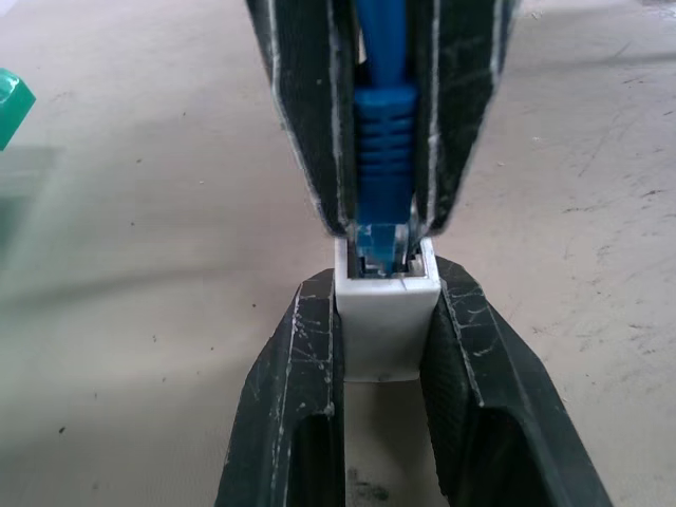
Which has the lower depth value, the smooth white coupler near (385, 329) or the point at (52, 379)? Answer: the smooth white coupler near (385, 329)
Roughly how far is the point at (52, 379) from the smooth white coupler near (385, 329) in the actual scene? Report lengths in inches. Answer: about 3.2 inches
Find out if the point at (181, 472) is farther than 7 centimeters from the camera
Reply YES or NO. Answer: YES
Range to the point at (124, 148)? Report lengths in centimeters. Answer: about 15.8 centimeters
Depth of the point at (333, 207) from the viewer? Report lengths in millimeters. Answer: about 62 millimeters
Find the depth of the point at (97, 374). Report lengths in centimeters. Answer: about 9.8 centimeters
